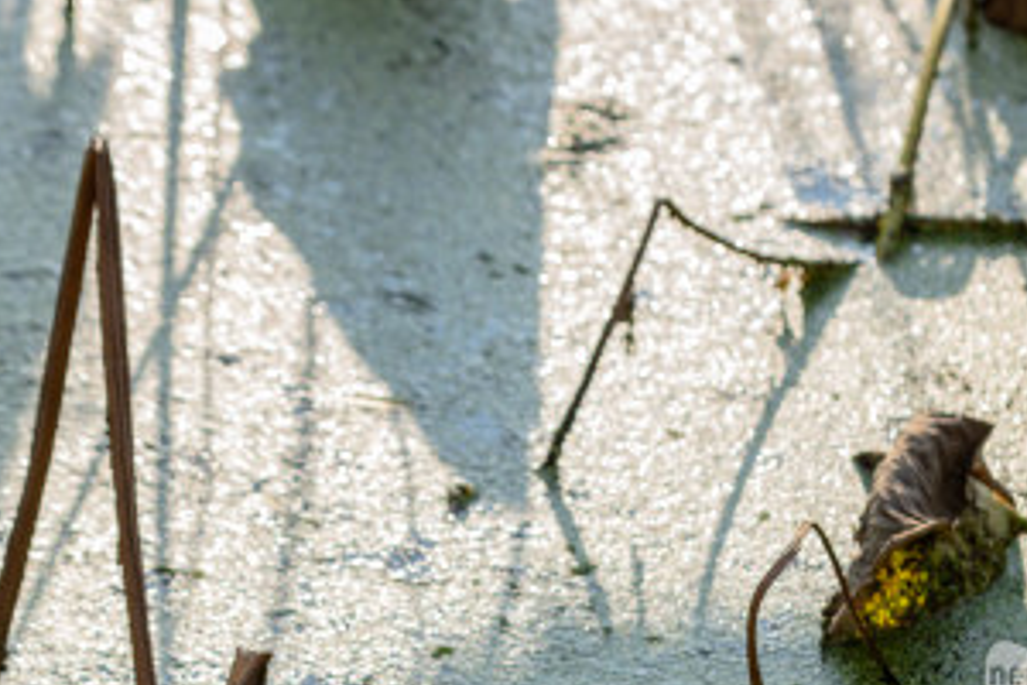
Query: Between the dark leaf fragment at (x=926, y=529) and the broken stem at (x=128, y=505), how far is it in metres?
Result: Best guess: 0.37 m.
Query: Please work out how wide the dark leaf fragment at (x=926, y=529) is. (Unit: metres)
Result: I'd put it at 0.06 m.
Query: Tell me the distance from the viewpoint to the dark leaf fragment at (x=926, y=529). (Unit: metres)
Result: Depth: 1.67 m.
